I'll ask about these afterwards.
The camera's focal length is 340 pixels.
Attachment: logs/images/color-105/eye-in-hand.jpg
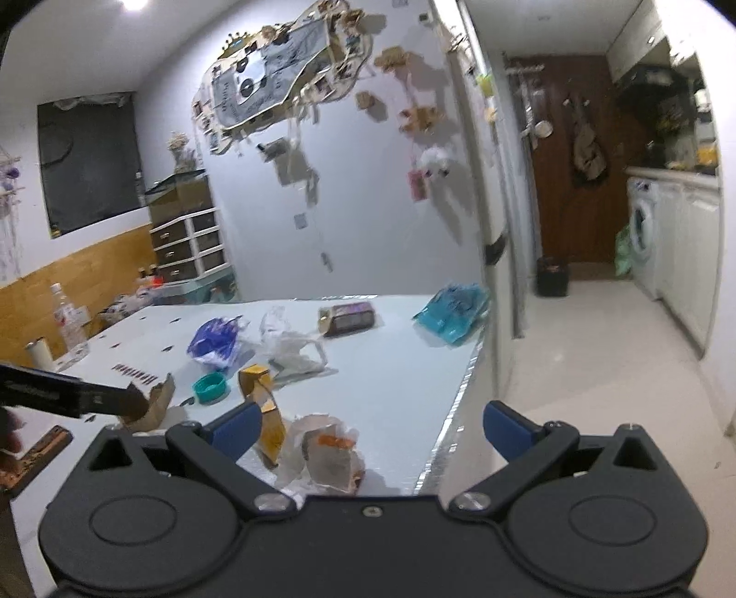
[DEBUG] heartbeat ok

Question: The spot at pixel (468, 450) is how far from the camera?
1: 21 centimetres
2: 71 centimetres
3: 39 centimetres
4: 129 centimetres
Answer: 3

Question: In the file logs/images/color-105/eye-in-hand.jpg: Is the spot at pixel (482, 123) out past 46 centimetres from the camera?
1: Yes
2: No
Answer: 1

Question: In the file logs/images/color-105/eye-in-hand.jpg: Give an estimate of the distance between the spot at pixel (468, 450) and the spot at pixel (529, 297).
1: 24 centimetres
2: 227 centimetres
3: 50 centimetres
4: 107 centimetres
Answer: 2

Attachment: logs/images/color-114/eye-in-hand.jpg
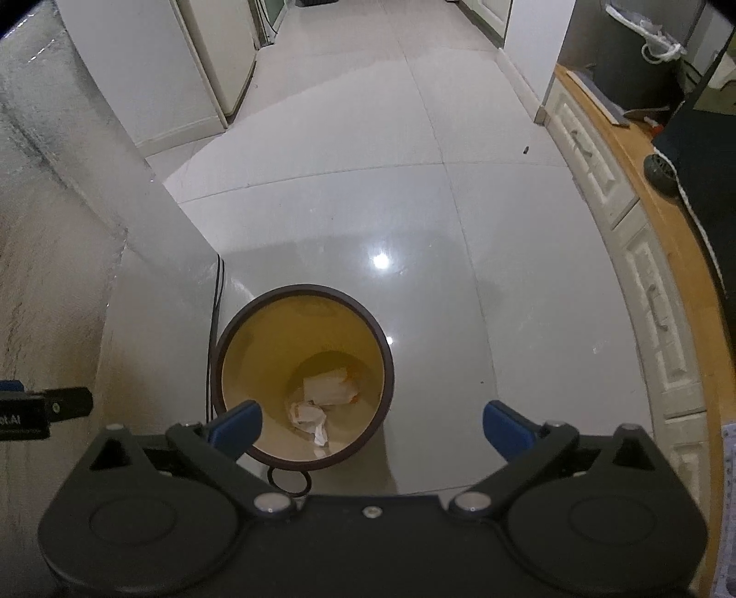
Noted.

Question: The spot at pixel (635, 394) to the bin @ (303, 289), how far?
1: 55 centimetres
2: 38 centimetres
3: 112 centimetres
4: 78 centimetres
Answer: 4

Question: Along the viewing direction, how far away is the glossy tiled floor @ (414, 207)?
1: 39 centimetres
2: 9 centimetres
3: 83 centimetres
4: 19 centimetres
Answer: 3

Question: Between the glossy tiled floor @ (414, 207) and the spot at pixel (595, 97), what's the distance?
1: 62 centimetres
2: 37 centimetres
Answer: 1

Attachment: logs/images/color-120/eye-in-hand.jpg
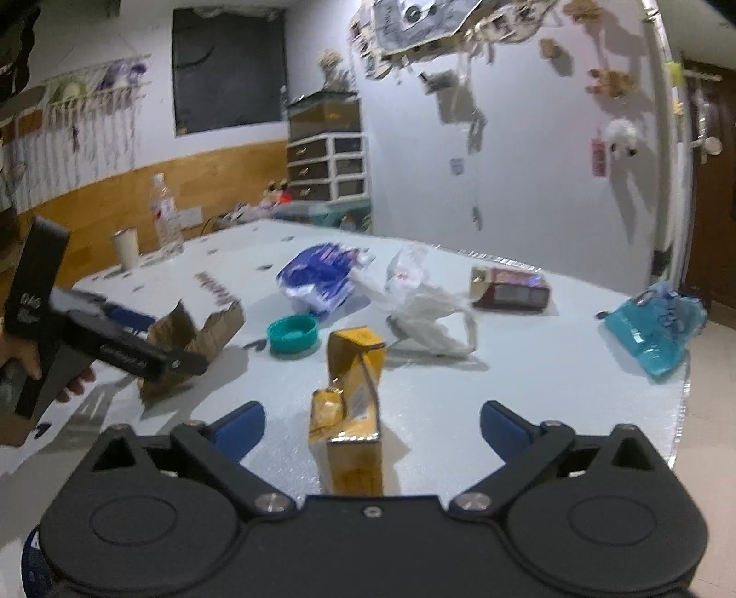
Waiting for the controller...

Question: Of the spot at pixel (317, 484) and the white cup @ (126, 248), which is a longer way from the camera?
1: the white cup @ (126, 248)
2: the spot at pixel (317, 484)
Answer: 1

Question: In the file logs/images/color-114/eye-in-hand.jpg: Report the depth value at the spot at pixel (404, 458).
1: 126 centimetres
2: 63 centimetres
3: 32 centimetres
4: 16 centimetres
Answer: 2

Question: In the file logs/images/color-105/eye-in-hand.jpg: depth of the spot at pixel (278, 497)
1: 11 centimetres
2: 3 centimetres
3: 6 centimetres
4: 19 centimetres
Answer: 3

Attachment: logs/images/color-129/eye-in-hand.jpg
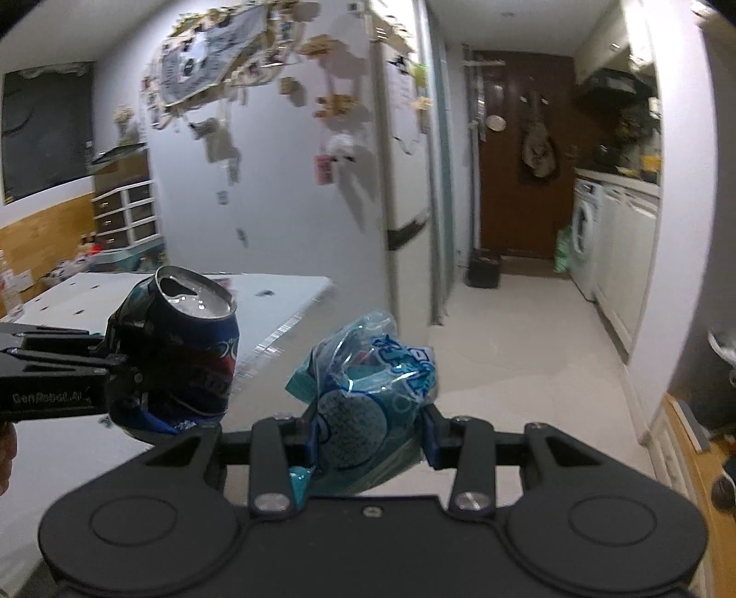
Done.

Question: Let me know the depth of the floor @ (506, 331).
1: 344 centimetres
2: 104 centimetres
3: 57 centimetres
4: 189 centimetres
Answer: 4

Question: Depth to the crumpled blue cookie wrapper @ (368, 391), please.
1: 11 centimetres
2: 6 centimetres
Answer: 1

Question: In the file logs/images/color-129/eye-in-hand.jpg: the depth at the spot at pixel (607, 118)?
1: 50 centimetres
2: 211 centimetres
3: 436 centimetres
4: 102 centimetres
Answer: 2

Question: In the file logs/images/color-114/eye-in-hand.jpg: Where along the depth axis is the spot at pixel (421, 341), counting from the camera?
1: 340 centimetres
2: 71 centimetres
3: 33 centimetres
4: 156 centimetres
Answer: 2

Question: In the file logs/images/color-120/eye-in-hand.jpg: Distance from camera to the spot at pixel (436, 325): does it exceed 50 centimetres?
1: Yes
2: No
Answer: 2

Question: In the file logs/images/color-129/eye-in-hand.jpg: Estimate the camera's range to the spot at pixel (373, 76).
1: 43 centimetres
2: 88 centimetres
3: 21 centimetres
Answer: 2

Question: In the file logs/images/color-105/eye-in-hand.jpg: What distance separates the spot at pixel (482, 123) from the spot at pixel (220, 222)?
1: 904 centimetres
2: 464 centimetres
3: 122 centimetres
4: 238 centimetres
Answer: 3

